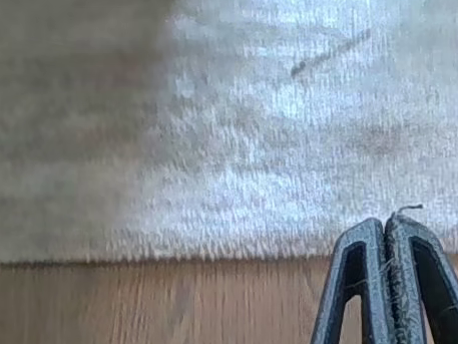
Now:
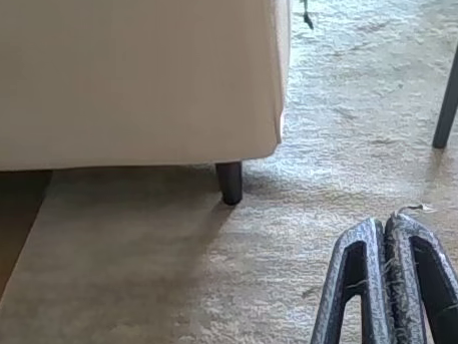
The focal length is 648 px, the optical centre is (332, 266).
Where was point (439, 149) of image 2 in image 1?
out of view
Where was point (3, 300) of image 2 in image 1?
out of view
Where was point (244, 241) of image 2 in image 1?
out of view
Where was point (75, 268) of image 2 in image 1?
[8, 38]
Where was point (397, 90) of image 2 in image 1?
out of view
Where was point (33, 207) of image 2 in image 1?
out of view
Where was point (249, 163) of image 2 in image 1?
out of view
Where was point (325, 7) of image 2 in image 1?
out of view
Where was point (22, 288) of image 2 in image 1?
out of view
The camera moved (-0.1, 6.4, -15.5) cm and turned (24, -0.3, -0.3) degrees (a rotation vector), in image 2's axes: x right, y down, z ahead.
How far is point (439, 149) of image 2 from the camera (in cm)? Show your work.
Same point in image 1: out of view, so can't triangulate
Depth ≈ 119.8 cm
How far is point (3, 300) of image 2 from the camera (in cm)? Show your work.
Same point in image 1: out of view, so can't triangulate
Depth ≈ 98.7 cm
